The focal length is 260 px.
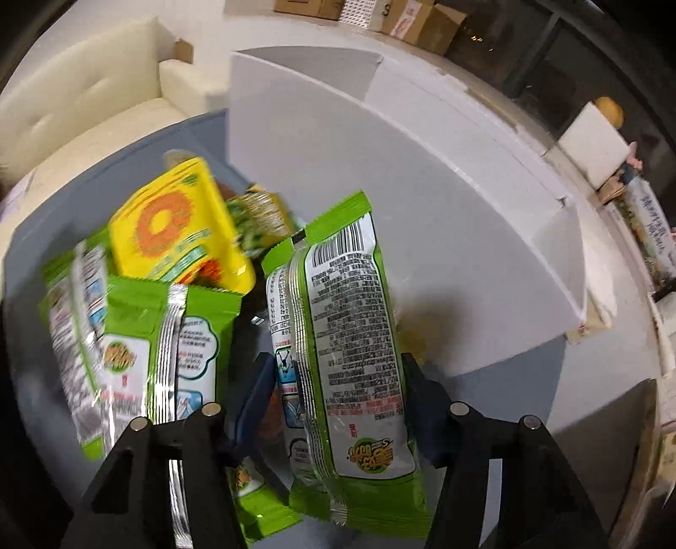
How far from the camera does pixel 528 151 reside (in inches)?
7.30

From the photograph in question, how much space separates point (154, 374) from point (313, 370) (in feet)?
0.238

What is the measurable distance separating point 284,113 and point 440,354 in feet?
0.640

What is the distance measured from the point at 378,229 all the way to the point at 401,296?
0.048 m

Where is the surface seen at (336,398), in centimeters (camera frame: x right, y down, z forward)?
(0.1, 3.9, 8.9)

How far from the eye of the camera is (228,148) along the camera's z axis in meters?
0.211

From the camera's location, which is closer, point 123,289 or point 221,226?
point 123,289

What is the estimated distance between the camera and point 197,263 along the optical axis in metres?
0.124

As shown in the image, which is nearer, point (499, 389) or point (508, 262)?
point (508, 262)

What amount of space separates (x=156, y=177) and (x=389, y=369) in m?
0.268

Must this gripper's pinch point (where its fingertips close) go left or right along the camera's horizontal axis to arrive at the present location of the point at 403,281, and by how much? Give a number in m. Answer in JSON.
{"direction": "right", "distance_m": 0.042}

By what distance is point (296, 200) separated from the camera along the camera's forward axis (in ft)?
0.610

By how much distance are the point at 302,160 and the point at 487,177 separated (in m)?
0.219

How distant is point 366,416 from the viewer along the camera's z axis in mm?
82

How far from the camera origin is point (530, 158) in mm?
188

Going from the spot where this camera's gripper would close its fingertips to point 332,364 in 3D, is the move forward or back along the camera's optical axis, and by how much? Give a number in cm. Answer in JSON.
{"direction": "back", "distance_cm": 3.5}

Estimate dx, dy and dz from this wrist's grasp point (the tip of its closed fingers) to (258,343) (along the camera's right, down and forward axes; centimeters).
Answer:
(-4.9, -0.3, 3.1)

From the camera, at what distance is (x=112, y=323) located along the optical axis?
9.3 centimetres

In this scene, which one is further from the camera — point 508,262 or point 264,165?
point 264,165

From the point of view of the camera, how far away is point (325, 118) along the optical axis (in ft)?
0.389

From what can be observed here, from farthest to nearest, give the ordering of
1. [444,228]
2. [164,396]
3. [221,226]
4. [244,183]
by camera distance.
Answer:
1. [244,183]
2. [221,226]
3. [444,228]
4. [164,396]

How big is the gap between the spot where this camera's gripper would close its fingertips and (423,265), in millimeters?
71

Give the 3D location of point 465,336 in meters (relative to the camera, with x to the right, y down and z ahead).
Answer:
(0.082, 0.028, 0.145)

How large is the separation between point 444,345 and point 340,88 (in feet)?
0.951

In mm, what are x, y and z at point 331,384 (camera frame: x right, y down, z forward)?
(-1, 34, 92)

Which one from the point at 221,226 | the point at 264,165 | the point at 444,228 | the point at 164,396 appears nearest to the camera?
the point at 164,396

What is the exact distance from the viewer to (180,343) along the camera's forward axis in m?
0.100
